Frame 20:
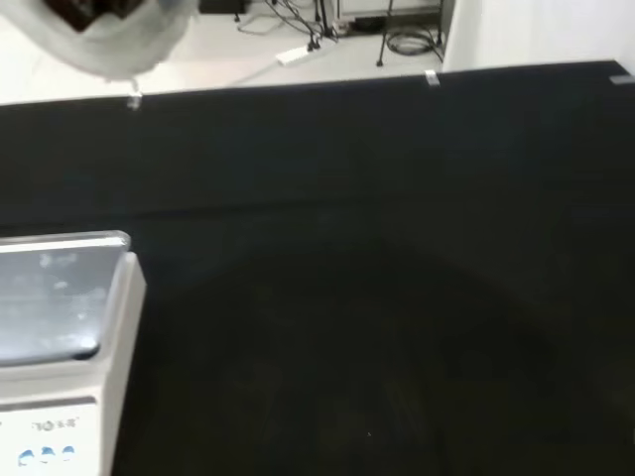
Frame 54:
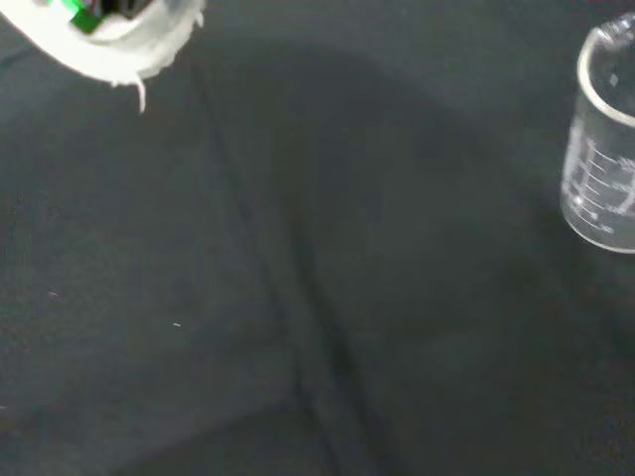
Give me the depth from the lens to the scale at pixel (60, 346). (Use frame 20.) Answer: 0.522 m
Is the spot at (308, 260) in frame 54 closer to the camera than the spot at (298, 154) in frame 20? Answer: yep
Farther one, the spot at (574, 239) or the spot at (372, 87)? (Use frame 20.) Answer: the spot at (372, 87)
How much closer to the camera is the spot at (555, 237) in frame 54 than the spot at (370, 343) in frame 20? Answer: 0.267 m
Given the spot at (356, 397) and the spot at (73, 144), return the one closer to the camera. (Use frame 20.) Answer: the spot at (356, 397)
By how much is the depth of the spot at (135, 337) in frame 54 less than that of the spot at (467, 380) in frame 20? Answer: 0.212 m
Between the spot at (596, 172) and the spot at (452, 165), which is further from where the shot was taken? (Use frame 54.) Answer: the spot at (452, 165)
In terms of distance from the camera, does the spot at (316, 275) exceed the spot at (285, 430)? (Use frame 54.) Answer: yep
